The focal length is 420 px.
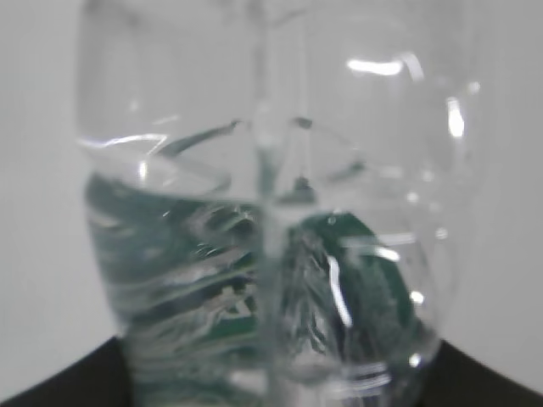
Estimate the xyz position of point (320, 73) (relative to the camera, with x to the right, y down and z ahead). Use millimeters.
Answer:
(37, -91, 330)

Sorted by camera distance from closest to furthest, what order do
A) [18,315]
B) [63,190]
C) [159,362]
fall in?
[159,362]
[18,315]
[63,190]

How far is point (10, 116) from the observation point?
0.832 ft

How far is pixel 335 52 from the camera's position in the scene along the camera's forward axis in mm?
330

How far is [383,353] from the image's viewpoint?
0.077 metres

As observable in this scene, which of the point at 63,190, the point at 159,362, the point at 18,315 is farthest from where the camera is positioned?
the point at 63,190

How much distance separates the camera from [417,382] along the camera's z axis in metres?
0.064

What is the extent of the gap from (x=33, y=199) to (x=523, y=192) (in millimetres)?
339

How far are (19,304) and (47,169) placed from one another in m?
0.089

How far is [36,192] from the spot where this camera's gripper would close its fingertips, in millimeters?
218

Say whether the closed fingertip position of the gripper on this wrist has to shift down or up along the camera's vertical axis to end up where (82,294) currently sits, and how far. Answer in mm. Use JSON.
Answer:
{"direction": "down", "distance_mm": 56}

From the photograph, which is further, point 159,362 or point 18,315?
point 18,315

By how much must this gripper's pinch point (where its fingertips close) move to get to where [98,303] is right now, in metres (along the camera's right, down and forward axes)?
(-0.141, 0.068, 0.220)

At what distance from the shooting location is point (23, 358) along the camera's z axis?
0.258 meters

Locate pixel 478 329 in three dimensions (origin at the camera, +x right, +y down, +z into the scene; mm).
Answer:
(153, 105, 314)

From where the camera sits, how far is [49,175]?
0.942 feet

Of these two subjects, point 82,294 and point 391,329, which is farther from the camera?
point 82,294

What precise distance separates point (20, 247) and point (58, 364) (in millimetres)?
91

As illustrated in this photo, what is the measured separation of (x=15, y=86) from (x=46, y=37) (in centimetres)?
5.1

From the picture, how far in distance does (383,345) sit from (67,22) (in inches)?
12.91

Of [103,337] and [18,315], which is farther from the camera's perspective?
[103,337]

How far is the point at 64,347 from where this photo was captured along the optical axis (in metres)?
0.298

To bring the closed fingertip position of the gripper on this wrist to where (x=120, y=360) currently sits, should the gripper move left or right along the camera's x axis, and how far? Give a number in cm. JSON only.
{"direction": "left", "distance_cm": 2.5}

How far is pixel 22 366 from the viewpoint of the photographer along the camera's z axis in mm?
256

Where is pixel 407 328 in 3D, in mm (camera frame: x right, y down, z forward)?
(27, 28, 83)

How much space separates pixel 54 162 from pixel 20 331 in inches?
4.41

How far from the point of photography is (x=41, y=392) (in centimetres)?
6.2
